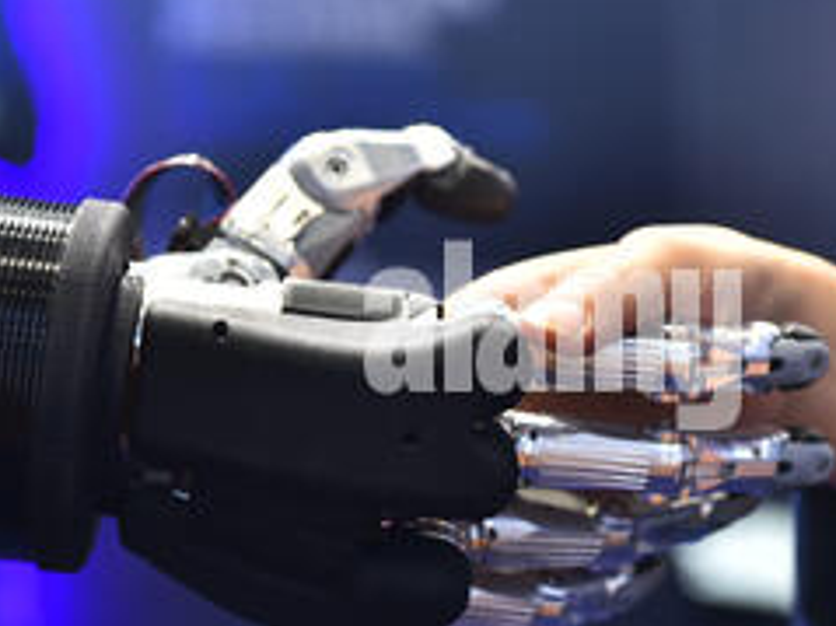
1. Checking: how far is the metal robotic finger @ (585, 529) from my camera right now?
Around 700 millimeters.
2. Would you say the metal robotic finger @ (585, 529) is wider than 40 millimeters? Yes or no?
no
